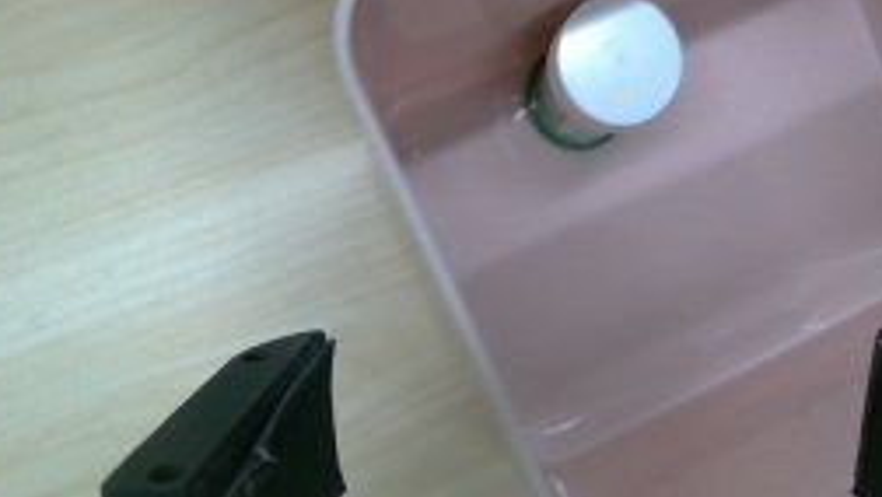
Along the camera's viewing axis, the box at pixel <761, 260> is 30.4 cm out.
The real width of the bottle at pixel <607, 68> is roughly 3.9 cm.
The distance between the camera and the bottle at pixel <607, 68> comes out to 23.1 cm.
